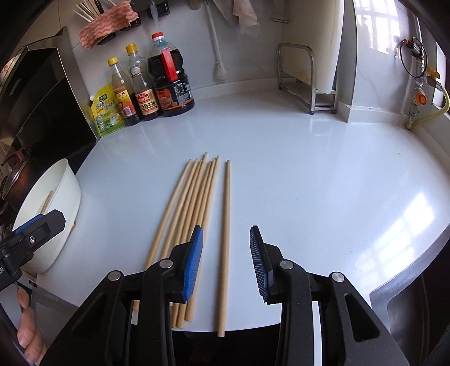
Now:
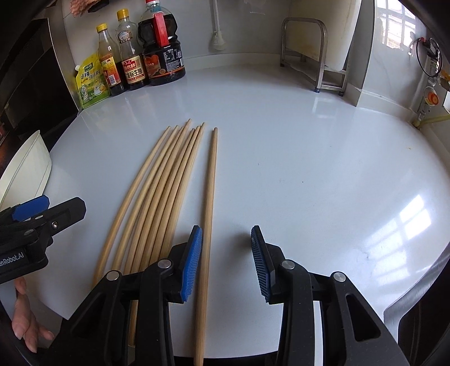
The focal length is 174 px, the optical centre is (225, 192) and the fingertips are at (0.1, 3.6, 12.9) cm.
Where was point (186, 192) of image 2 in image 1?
[210, 217]
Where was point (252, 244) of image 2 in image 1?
[251, 245]
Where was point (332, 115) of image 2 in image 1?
[327, 132]
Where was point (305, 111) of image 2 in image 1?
[302, 133]
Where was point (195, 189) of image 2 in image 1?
[216, 213]
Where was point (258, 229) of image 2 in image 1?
[257, 229]
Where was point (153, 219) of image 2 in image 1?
[187, 238]
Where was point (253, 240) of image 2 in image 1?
[252, 240]
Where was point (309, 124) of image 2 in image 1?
[306, 145]
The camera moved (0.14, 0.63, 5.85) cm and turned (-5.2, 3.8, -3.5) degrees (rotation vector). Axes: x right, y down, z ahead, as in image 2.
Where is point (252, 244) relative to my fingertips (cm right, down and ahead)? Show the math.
In image 1: (251, 245)
Lens distortion: too large to triangulate
Depth ~ 11.2 cm
Right of the camera ~ 1.8 cm
Down from the camera ~ 3.5 cm
Offset = (right, down, depth) - fingertips = (1.8, 3.5, 11.2) - (0.1, 3.6, 12.9) = (1.7, -0.1, -1.7) cm
Would the fingertips close on that exact spot? yes
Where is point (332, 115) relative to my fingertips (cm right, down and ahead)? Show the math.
In image 1: (327, 132)
Lens distortion: too large to triangulate
Depth ~ 22.9 cm
Right of the camera ~ 17.8 cm
Down from the camera ~ -12.9 cm
Offset = (right, down, depth) - fingertips = (17.8, -12.9, 22.9) - (0.1, 3.6, 12.9) = (17.7, -16.5, 10.0) cm
Would the fingertips close on that exact spot? no
